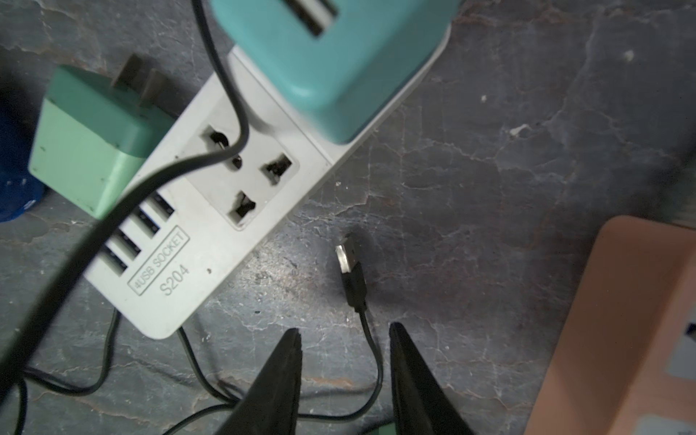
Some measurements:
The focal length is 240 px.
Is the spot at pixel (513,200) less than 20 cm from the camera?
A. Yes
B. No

A

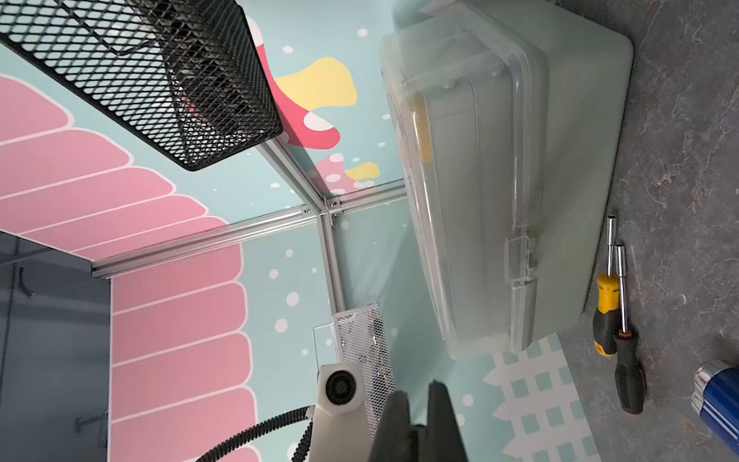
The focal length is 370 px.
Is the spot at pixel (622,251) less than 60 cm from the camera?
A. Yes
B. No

A

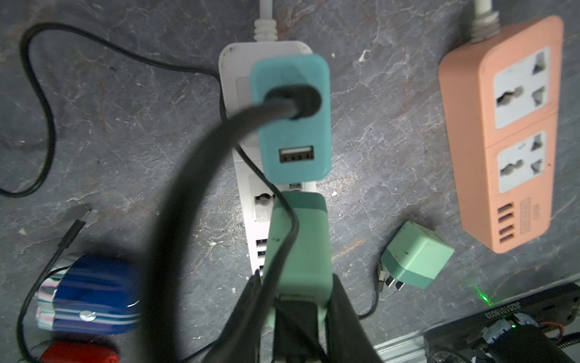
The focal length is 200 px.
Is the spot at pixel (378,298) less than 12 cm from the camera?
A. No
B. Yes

A

